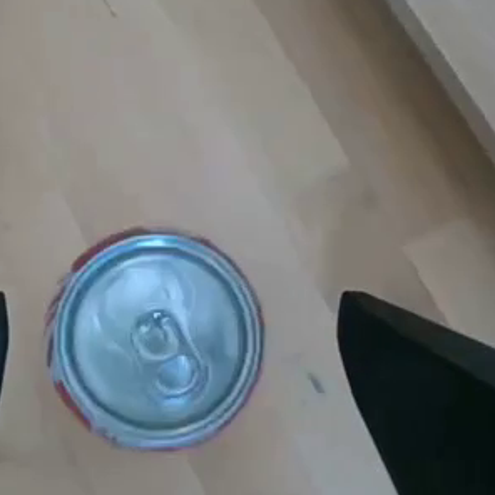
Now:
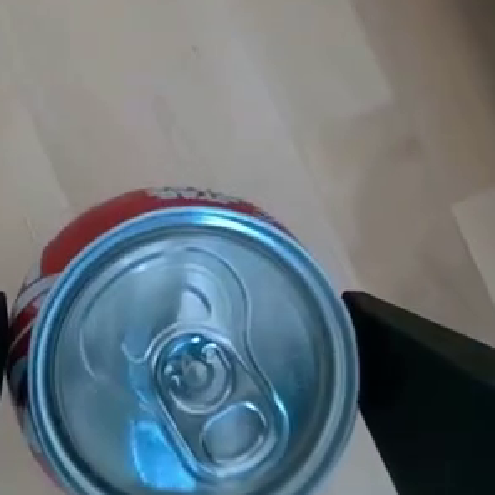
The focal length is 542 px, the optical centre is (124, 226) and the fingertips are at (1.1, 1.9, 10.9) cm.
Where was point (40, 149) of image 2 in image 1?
[68, 211]
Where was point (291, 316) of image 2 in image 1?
[219, 301]
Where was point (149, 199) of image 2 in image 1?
[125, 230]
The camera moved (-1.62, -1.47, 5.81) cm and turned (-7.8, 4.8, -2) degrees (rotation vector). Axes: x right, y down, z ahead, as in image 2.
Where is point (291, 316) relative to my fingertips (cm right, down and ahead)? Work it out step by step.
Match in image 1: (219, 301)
Lens distortion: small
With the camera's turn undone = (219, 301) rotated by (7.8, -4.8, 2) degrees = (171, 229)
Shift in x = 171 − 291 = -120 px
Pixels from centre = 171 − 124 = 47 px
Depth = (focal length × move right − pixels from centre × move ahead) ÷ shift = (542 × (-1.62) − 47 × 5.81) ÷ (-120) = (-878.04 − 273.07) ÷ (-120) = -1151.11 ÷ (-120) = 9.6 cm
Right of the camera = (x − centre x) × depth ÷ focal length = (291 − 124) × 9.6 ÷ 542 = 3.0 cm
Down from the camera = (y − centre y) × depth ÷ focal length = (316 − 226) × 9.6 ÷ 542 = 1.6 cm
Offset = (right, down, depth) − fingertips = (3.0, 1.6, 9.6) − (1.1, 1.9, 10.9) = (1.9, -0.3, -1.3) cm
Is that point where the fingertips would close? yes
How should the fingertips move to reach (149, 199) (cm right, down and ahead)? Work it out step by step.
Match in image 1: (125, 230)
Lens distortion: small
With the camera's turn undone = (125, 230) rotated by (7.8, -4.8, 2) degrees = (80, 155)
Shift in x = 80 − 149 = -69 px
Pixels from centre = 80 − 124 = -44 px
Depth = (focal length × move right − pixels from centre × move ahead) ÷ shift = (542 × (-1.62) − (-44) × 5.81) ÷ (-69) = (-878.04 − (-255.64)) ÷ (-69) = -622.4 ÷ (-69) = 9.0 cm
Right of the camera = (x − centre x) × depth ÷ focal length = (149 − 124) × 9.0 ÷ 542 = 0.4 cm
Down from the camera = (y − centre y) × depth ÷ focal length = (199 − 226) × 9.0 ÷ 542 = -0.4 cm
Offset = (right, down, depth) − fingertips = (0.4, -0.4, 9.0) − (1.1, 1.9, 10.9) = (-0.7, -2.3, -1.9) cm
Is that point where the fingertips would close? no
